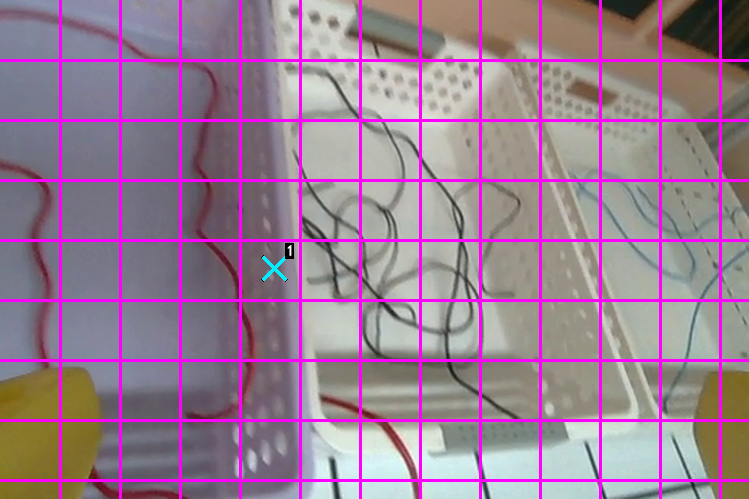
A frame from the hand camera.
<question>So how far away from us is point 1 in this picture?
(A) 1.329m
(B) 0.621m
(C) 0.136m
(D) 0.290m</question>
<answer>D</answer>
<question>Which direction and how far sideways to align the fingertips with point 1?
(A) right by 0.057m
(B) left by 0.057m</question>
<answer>B</answer>
